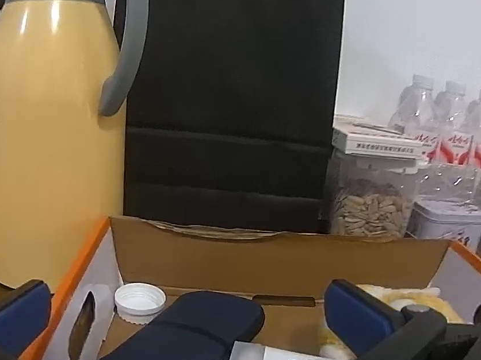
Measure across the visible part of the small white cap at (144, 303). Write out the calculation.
Physical size ~ 4.0 cm
Edge pixels: (115, 303), (164, 303)
Size in the image = 164 - 115 = 49 px
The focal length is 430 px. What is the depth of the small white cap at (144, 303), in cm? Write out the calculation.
Distance from the camera = focal length * physical size / size in the image = 430 * 4.0 / 49 = 35.1 cm
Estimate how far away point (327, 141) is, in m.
0.463
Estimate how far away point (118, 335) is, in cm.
30.9
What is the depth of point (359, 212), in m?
0.476
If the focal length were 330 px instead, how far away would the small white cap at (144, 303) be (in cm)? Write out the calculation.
Distance from the camera = focal length * physical size / size in the image = 330 * 4.0 / 49 = 26.9 cm
